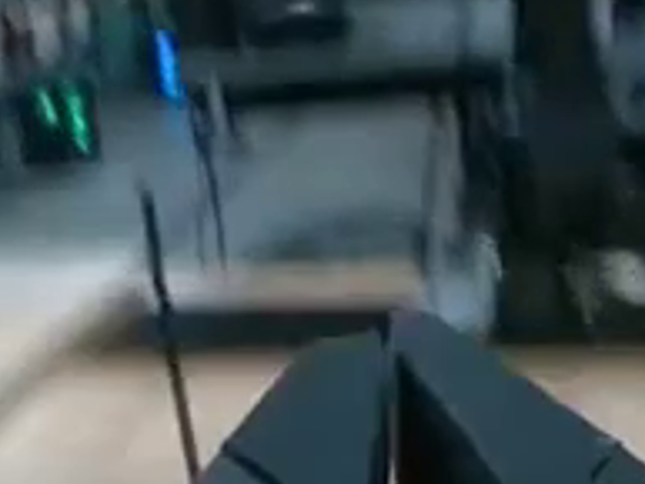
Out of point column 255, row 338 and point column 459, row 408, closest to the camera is point column 459, row 408.
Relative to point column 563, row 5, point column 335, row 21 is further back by 0.536 m.
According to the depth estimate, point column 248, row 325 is 0.768 m from the camera.
